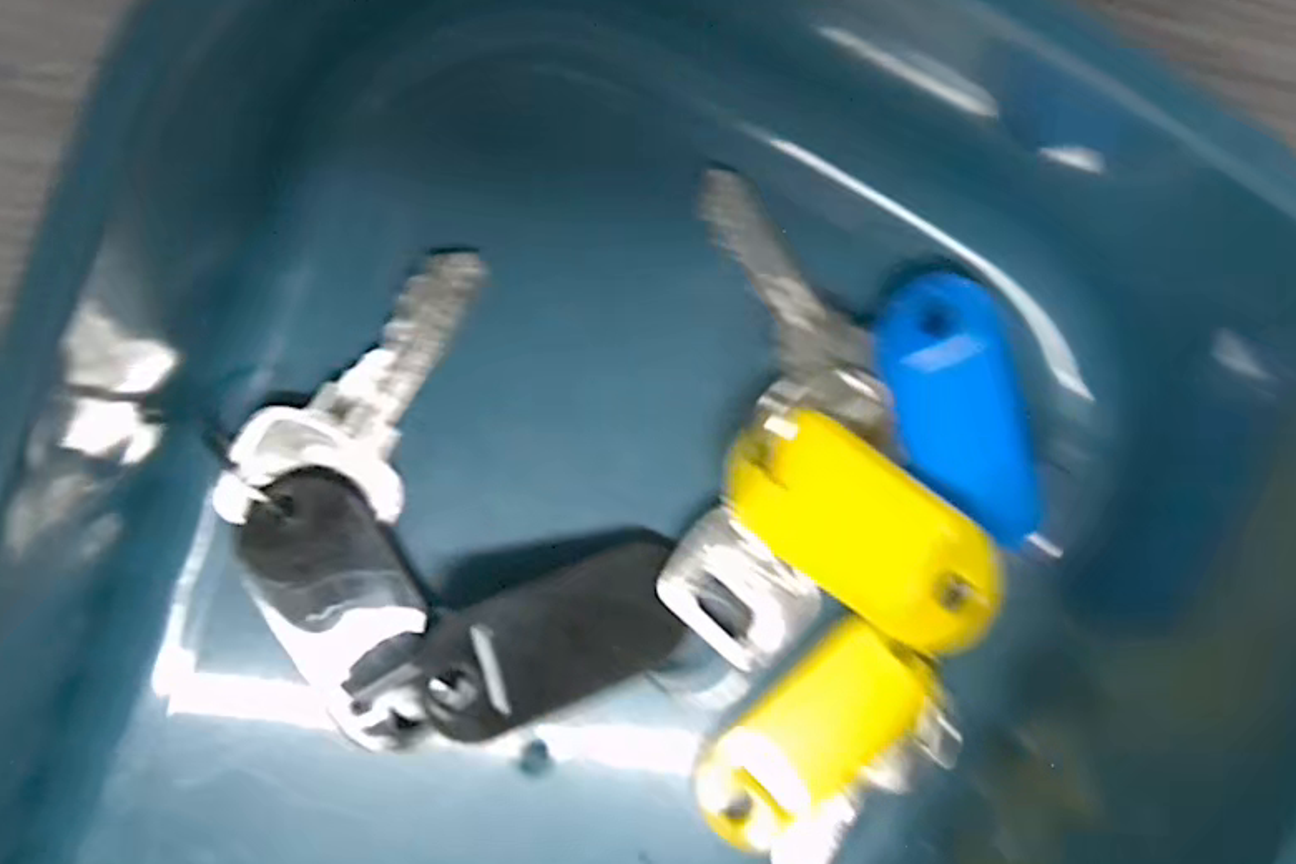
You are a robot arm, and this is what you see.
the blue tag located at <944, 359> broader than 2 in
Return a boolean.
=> False
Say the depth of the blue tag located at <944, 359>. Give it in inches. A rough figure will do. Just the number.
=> 7
